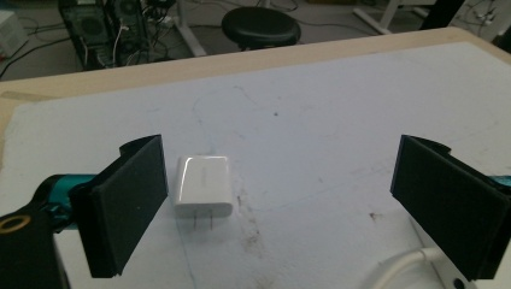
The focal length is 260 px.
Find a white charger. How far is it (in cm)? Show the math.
Pixel: (203, 198)
Opposite edges: (203, 155), (203, 217)
Apparent span = 217 - 155 = 62 px
Actual span: about 5.2 cm
Distance = focal length * actual span / apparent span = 260 * 5.2 / 62 = 21.8 cm
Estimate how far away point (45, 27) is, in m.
1.63
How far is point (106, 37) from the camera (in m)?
1.24
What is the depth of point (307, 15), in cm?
219.6
